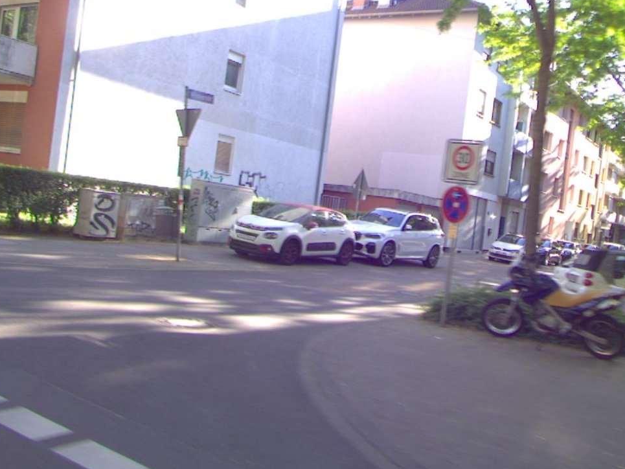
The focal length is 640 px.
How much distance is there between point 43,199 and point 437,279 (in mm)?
10691

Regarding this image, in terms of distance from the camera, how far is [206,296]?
1020 cm

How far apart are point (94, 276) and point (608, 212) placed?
61.8 meters

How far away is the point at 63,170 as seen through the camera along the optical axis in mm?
17675

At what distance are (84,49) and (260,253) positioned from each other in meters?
7.48

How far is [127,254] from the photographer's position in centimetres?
1369

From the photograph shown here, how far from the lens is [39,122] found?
1777cm

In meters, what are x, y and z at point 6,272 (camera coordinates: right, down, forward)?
(-4.43, 0.52, 9.85)

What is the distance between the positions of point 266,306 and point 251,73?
14579 mm

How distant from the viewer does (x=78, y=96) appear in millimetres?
17823

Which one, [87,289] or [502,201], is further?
[502,201]

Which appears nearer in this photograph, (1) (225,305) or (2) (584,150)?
(1) (225,305)

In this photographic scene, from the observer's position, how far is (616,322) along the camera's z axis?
810 cm

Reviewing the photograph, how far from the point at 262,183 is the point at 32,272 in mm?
14435

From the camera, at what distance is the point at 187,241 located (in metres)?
17.5

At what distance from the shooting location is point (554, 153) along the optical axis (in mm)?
44068

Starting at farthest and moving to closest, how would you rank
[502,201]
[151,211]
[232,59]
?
1. [502,201]
2. [232,59]
3. [151,211]

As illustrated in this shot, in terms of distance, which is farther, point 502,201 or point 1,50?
point 502,201

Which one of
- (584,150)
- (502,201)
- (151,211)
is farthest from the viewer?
(584,150)

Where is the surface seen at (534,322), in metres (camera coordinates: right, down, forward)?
(3.27, 1.24, 9.15)

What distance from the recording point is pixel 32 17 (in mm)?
18879

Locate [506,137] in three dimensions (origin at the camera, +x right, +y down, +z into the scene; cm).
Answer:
(1129, -546, 3611)

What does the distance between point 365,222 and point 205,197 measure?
5589 millimetres
